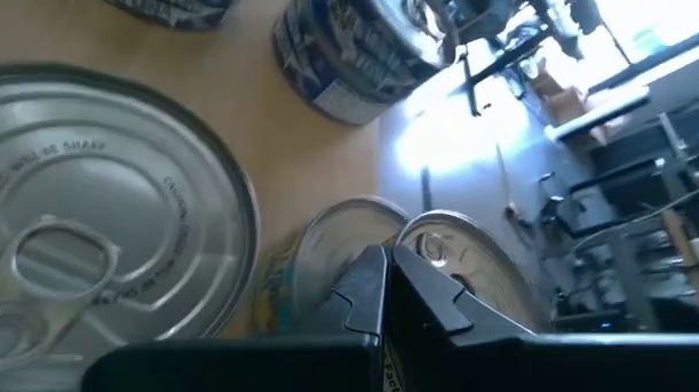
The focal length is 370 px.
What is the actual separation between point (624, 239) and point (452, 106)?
1501mm

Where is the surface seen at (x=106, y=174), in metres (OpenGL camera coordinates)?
(-0.083, 0.007, -0.127)

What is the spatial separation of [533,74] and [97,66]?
404.4 cm

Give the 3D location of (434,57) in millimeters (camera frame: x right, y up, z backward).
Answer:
(42, 69, -184)

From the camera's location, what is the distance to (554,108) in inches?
146.64

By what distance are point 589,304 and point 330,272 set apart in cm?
315.7

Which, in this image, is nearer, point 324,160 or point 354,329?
point 354,329

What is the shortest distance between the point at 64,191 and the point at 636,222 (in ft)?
10.46

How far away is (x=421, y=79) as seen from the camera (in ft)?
0.64

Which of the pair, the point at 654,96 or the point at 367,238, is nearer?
the point at 367,238

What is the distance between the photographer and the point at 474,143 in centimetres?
273.0

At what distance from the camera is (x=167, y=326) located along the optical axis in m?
0.12

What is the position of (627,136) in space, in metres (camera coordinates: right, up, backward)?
(2.651, 0.567, -3.464)

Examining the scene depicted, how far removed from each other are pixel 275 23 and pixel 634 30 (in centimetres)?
451.3

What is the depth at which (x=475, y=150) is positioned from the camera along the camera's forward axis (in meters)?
2.71

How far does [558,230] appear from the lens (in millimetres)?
3106

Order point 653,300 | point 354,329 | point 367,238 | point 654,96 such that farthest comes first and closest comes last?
1. point 654,96
2. point 653,300
3. point 367,238
4. point 354,329

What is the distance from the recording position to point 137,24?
15.8 cm

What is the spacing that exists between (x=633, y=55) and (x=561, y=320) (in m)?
2.78

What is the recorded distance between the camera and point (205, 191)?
0.487ft

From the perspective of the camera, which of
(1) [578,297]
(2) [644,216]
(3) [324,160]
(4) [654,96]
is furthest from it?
(4) [654,96]

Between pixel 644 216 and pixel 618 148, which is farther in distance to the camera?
pixel 618 148

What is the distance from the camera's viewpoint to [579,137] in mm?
3690
